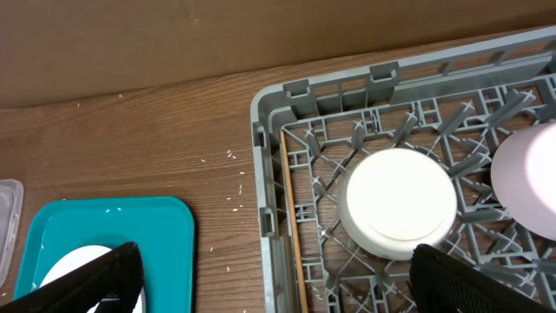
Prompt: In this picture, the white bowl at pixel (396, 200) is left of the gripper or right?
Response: Right.

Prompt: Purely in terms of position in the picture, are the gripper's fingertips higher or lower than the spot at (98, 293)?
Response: Higher.

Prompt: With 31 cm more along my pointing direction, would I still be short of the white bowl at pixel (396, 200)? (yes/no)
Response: No.

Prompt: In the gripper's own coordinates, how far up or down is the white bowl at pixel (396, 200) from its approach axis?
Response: 7.7 cm down.

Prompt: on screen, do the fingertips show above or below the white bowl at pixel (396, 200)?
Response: Below.

